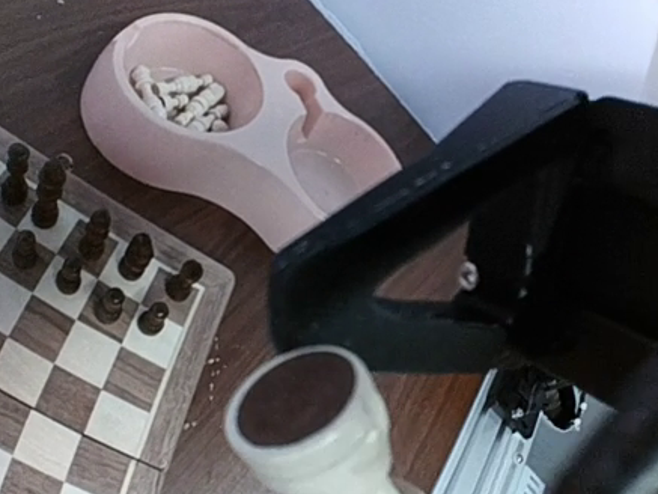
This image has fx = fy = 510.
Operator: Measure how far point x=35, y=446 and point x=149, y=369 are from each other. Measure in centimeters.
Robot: about 8.3 cm
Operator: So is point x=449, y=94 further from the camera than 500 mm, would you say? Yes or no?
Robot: yes
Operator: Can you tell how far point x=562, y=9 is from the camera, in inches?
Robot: about 20.5 in
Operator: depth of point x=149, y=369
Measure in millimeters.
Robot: about 283 mm
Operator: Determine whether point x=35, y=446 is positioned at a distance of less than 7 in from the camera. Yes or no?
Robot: no
